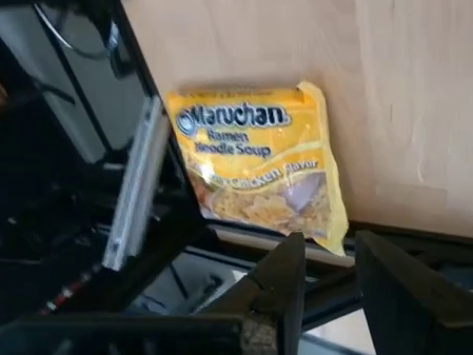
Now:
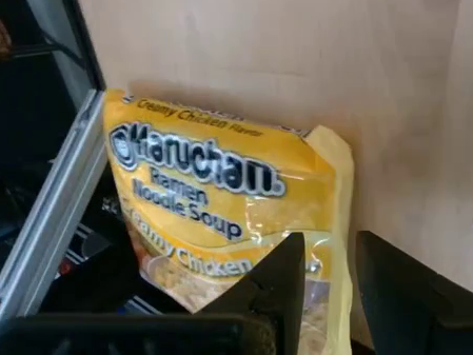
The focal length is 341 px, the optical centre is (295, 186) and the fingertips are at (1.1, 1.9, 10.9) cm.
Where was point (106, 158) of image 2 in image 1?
[172, 137]
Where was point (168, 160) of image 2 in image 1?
[218, 122]
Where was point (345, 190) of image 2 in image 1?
[322, 112]
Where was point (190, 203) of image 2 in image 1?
[236, 144]
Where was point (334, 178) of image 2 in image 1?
[316, 107]
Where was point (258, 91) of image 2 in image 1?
[265, 70]
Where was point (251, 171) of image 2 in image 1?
[270, 112]
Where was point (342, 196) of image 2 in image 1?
[322, 115]
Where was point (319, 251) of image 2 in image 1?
[315, 153]
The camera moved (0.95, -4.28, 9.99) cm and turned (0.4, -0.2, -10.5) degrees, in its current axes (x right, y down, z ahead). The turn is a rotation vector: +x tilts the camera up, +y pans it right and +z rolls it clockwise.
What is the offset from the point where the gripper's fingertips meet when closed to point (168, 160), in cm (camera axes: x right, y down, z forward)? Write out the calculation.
In image 1: (218, 122)
Lens distortion: small
Without the rotation = (218, 122) rotated by (-0.4, 0.2, 10.5) degrees = (232, 112)
Shift in x = 232 − 168 = 64 px
Pixels from centre = 232 − 295 = -63 px
Depth = (focal length × move right − pixels from centre × move ahead) / shift = (341 × 0.95 − (-63) × 9.99) / 64 = (323.95 − (-629.37)) / 64 = 953.32 / 64 = 14.9 cm
Right of the camera = (x − centre x) × depth / focal length = (168 − 295) × 14.9 / 341 = -5.5 cm
Down from the camera = (y − centre y) × depth / focal length = (160 − 186) × 14.9 / 341 = -1.1 cm
Offset = (right, down, depth) − fingertips = (-5.5, -1.1, 14.9) − (1.1, 1.9, 10.9) = (-6.6, -3.0, 4.0) cm
Between the fingers? no
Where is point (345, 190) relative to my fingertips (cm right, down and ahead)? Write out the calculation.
In image 1: (322, 112)
Lens distortion: small
Without the rotation = (322, 112) rotated by (-0.4, 0.2, 10.5) degrees = (336, 121)
Shift in y = 121 − 190 = -69 px
Pixels from centre = 121 − 186 = -65 px
Depth = (focal length × move down − pixels from centre × move ahead) / shift = (341 × (-4.28) − (-65) × 9.99) / (-69) = (-1459.48 − (-649.35)) / (-69) = -810.13 / (-69) = 11.7 cm
Right of the camera = (x − centre x) × depth / focal length = (345 − 295) × 11.7 / 341 = 1.7 cm
Down from the camera = (y − centre y) × depth / focal length = (190 − 186) × 11.7 / 341 = 0.1 cm
Offset = (right, down, depth) − fingertips = (1.7, 0.1, 11.7) − (1.1, 1.9, 10.9) = (0.6, -1.8, 0.8) cm
Between the fingers? maybe
